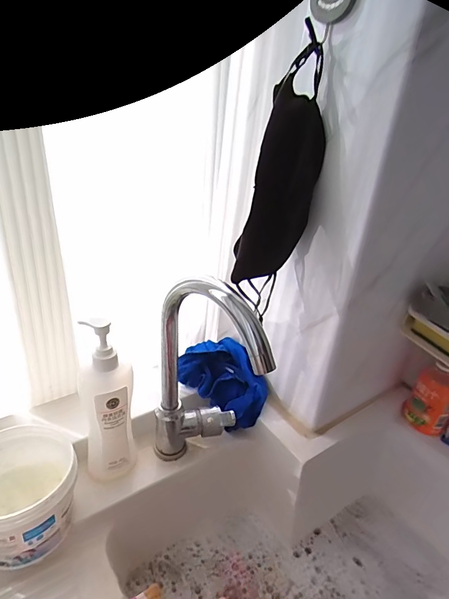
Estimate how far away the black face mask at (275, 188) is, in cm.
48.0
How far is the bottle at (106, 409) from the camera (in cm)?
50.1
